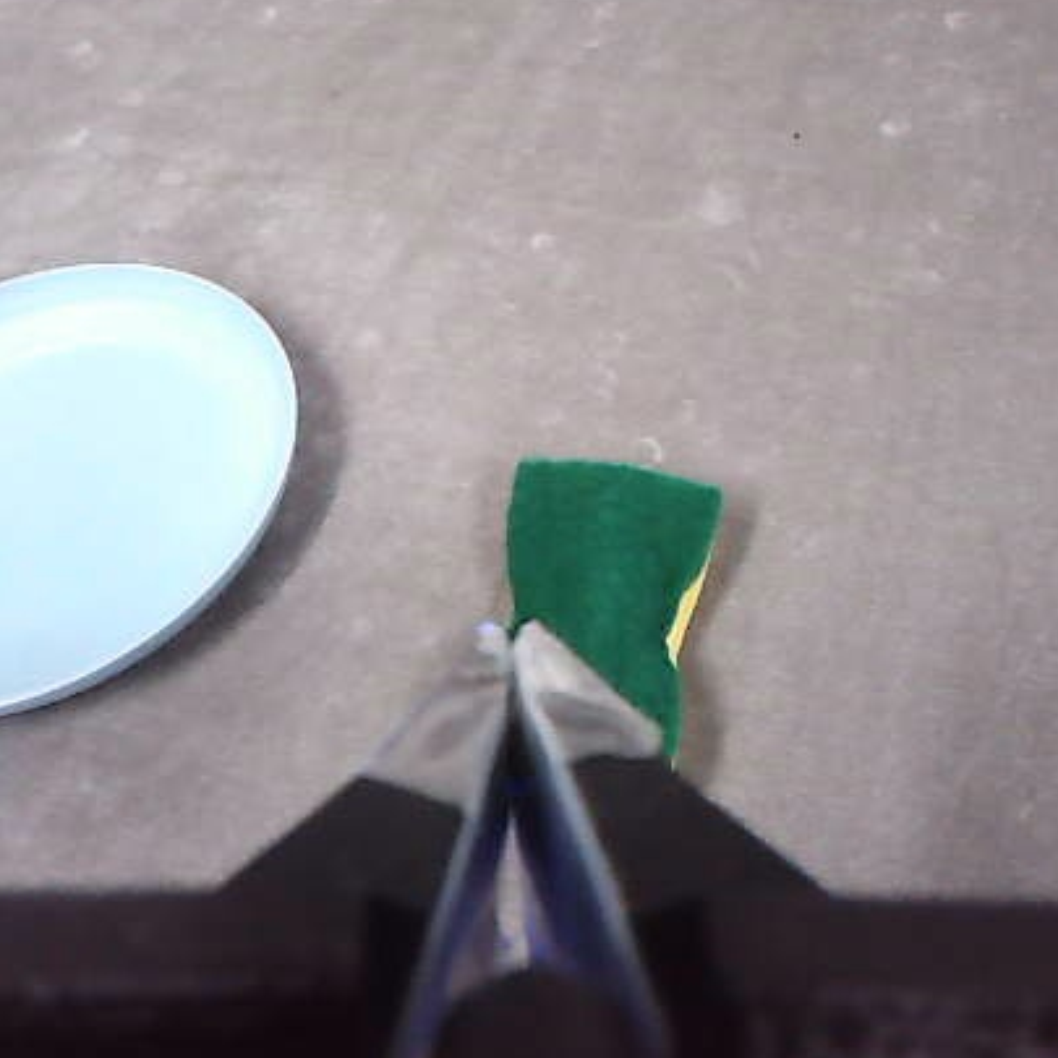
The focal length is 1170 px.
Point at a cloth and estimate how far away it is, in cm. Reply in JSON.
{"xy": [612, 562], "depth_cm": 35.4}
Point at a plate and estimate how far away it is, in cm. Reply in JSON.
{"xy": [22, 479], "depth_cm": 44.4}
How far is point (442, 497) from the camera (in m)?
0.423
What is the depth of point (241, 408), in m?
0.446
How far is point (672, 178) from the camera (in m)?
0.513
